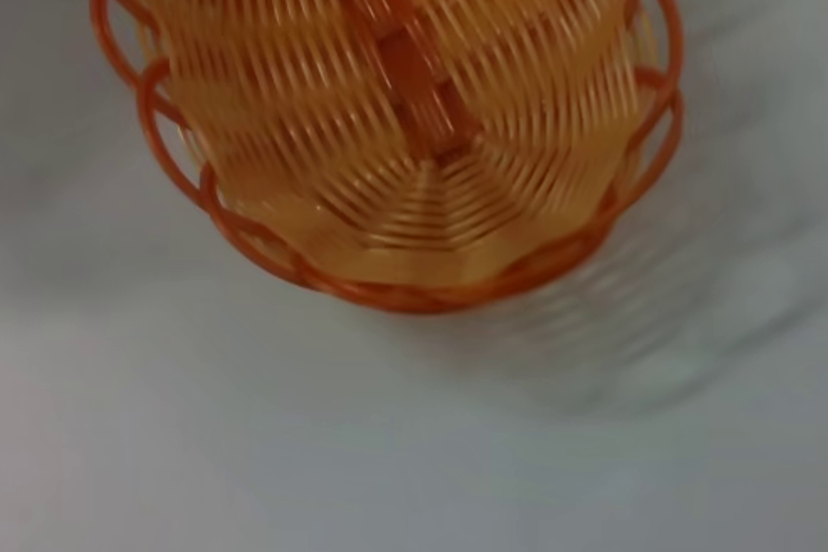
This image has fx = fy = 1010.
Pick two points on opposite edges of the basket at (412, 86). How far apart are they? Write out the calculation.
Actual size ≈ 11.9 cm
Edge pixels: (136, 95), (681, 95)
Apparent size = 681 - 136 = 545 px
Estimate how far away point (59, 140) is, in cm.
27.3
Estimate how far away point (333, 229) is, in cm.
24.0
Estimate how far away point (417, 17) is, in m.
0.27
